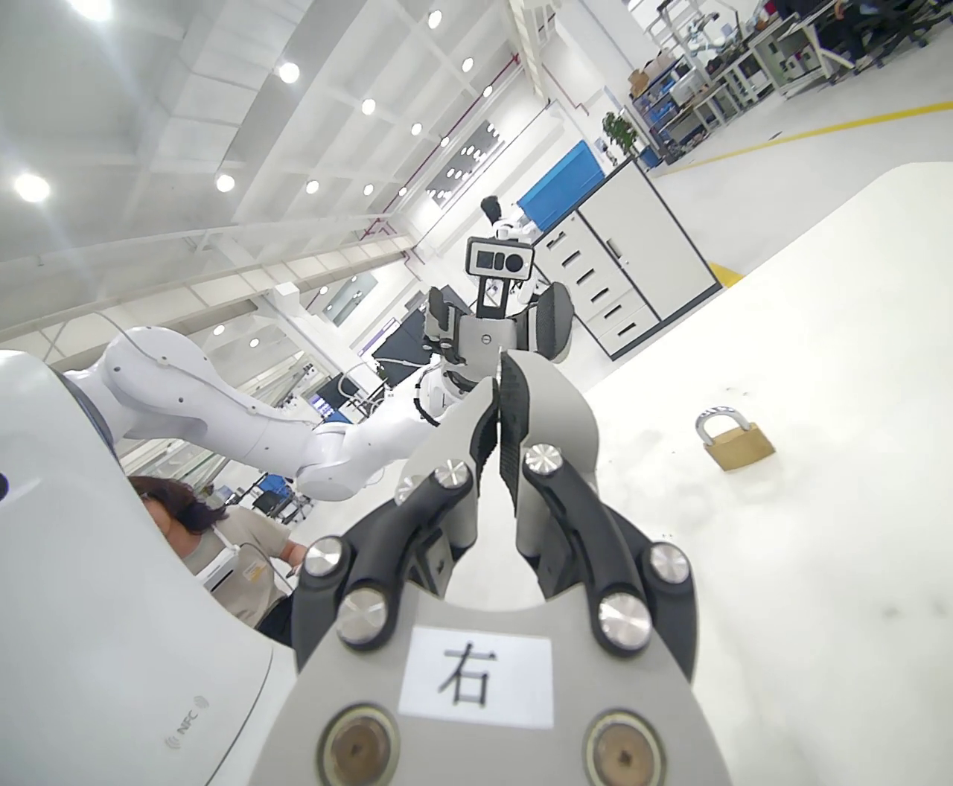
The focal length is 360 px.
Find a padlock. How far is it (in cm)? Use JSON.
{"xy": [734, 438], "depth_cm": 28.1}
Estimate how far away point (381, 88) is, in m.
4.192
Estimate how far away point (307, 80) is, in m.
3.377
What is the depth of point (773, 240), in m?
1.782
